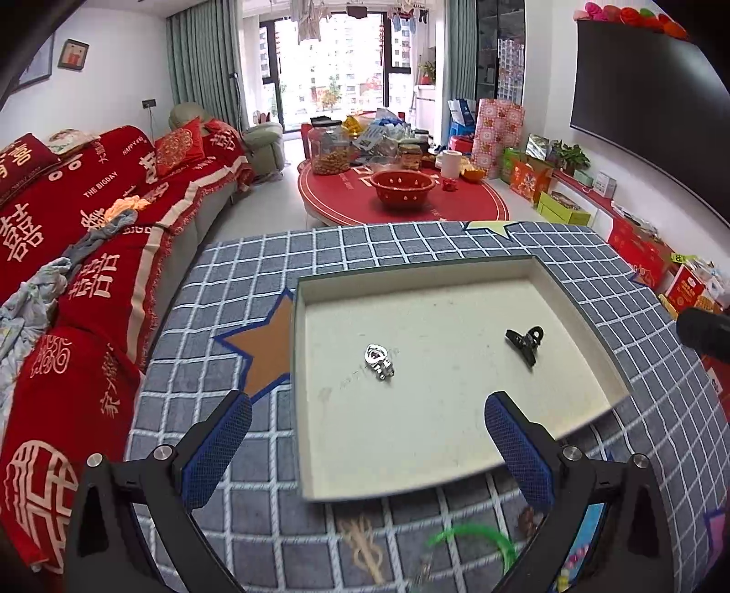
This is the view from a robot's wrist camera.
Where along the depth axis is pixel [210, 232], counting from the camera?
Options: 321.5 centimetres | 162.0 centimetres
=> 162.0 centimetres
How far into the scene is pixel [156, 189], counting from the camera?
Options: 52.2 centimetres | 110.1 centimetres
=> 110.1 centimetres
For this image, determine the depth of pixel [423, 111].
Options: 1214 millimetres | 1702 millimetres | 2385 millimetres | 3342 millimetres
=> 3342 millimetres
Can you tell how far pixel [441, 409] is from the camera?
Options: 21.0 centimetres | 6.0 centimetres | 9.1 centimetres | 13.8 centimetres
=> 21.0 centimetres
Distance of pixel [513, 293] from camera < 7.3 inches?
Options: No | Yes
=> No
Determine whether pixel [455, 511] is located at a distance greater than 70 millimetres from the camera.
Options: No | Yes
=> Yes
